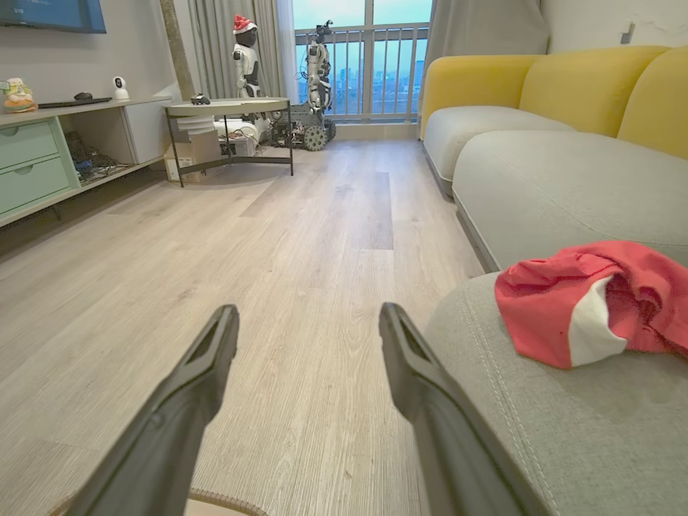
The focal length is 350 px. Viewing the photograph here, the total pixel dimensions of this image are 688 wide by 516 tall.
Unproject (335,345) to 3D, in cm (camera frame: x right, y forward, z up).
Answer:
(-2.2, 88.9, -21.7)

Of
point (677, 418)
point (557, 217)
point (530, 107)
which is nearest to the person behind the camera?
point (677, 418)

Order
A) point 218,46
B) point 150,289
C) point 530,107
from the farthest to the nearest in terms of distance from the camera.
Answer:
point 218,46 → point 530,107 → point 150,289

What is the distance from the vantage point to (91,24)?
1.884 meters

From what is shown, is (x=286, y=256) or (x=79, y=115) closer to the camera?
(x=286, y=256)

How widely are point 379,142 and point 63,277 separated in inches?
109.72

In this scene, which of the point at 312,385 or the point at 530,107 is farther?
the point at 530,107

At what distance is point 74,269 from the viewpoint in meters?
1.219

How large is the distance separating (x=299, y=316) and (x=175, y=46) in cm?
248.5

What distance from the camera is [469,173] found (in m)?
1.417

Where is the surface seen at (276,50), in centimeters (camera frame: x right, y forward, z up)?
(-63.6, 330.2, 194.8)

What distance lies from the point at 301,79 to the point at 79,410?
353.3 cm

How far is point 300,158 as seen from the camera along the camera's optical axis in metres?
2.803

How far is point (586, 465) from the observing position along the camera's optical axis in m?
0.259

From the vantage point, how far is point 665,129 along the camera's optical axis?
50.19 inches

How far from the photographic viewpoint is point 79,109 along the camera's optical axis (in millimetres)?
1552

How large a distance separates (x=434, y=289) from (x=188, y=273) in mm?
819

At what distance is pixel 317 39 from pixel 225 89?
0.989m

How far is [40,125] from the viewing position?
133.4cm

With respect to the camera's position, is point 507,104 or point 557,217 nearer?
point 557,217

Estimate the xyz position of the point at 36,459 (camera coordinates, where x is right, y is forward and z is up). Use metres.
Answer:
(-0.564, 0.588, -0.372)

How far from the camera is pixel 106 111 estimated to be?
1832mm

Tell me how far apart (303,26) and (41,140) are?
113.05 inches
